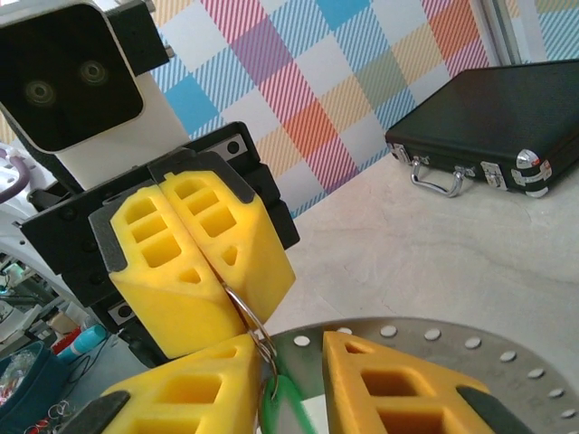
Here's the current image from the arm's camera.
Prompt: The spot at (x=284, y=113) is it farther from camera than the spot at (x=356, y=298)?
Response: Yes

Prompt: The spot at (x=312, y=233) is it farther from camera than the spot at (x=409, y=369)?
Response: Yes

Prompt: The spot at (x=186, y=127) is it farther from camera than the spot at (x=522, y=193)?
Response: Yes

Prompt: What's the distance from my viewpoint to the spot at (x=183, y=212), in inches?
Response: 4.6 inches

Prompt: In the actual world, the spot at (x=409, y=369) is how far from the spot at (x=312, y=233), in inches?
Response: 22.9 inches

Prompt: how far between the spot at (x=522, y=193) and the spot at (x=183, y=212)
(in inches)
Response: 17.5 inches

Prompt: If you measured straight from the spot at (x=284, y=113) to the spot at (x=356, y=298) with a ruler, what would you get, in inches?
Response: 16.1 inches

